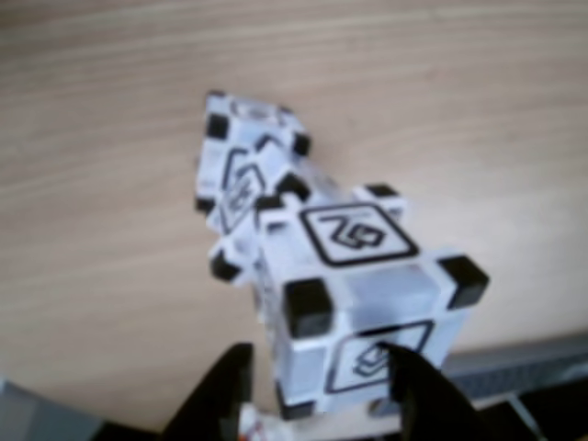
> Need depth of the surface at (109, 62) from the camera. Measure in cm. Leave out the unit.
15.3
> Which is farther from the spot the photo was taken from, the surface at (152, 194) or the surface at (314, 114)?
surface at (152, 194)
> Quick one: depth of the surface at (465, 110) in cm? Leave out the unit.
16.2
